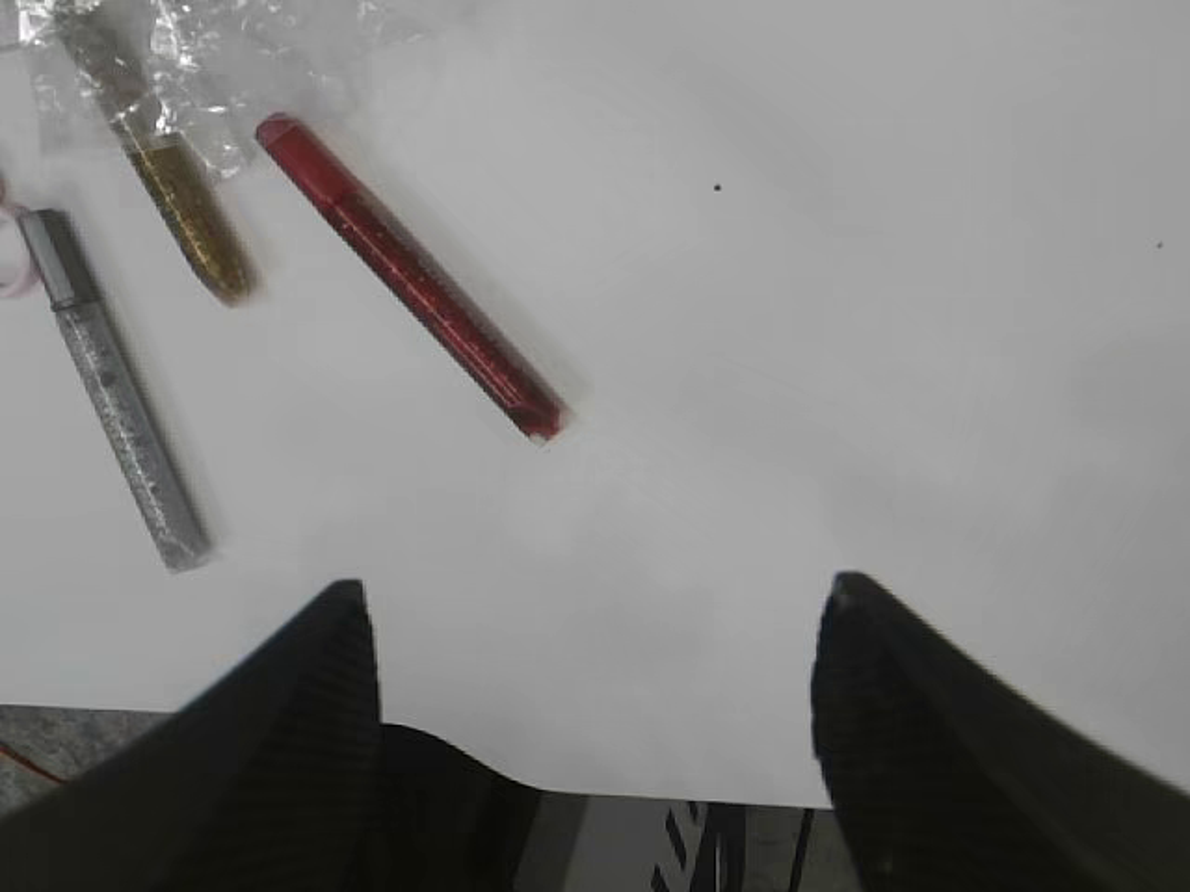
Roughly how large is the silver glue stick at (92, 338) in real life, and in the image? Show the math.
Physical size ≈ 12.9 cm
Edges: (36, 210), (193, 567)
Apparent size = √((193 - 36)² + (567 - 210)²) = 390 px
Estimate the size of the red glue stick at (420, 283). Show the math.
Physical size ≈ 13.0 cm
Edges: (267, 118), (558, 431)
Apparent size = √((558 - 267)² + (431 - 118)²) = 427 px
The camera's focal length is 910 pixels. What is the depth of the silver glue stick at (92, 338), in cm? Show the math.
Depth = focal length · physical size / apparent size = 910 · 12.9 / 390 = 30.1 cm
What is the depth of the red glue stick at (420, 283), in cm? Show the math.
Depth = focal length · physical size / apparent size = 910 · 13.0 / 427 = 27.7 cm
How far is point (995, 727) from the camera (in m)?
0.08
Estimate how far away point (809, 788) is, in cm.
31.3
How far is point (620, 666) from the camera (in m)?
0.32
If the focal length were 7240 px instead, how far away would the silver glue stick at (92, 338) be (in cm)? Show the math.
Depth = focal length · physical size / apparent size = 7240 · 12.9 / 390 = 239.5 cm
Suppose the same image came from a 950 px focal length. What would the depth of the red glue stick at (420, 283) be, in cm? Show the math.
Depth = focal length · physical size / apparent size = 950 · 13.0 / 427 = 28.9 cm
